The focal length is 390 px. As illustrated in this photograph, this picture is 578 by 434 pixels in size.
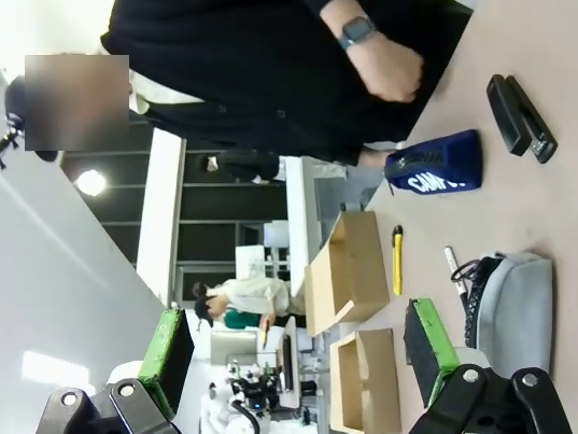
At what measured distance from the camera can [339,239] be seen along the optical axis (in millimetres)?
1081

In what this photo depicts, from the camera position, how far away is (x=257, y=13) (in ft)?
2.136

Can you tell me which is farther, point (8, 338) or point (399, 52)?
point (8, 338)

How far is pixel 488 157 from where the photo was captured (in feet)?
1.603

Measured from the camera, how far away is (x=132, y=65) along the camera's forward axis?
707mm

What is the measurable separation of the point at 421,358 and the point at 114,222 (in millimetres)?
5691

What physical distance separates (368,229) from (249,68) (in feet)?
1.569

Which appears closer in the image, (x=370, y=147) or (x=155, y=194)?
(x=370, y=147)

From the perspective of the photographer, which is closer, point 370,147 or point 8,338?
point 370,147

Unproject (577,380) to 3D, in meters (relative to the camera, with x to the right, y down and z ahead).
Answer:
(0.300, 0.168, 0.301)

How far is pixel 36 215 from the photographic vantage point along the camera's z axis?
2283 millimetres

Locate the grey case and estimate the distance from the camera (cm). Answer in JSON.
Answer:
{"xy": [516, 308], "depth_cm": 35.2}

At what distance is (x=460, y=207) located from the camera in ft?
1.864

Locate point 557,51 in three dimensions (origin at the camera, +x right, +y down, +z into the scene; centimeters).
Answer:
(29.3, -17.8, 32.7)

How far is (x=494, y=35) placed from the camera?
0.437 metres

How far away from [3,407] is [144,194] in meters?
4.043

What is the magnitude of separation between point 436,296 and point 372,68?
1.298 ft

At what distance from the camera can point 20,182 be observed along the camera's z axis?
2149 mm
